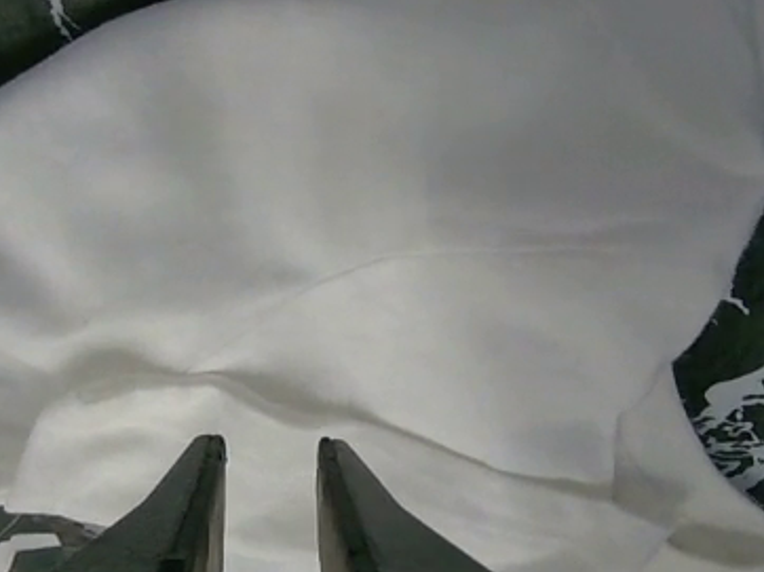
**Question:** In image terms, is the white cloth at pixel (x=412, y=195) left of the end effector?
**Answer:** no

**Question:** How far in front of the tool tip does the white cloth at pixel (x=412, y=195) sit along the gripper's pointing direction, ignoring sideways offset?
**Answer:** 4.9cm

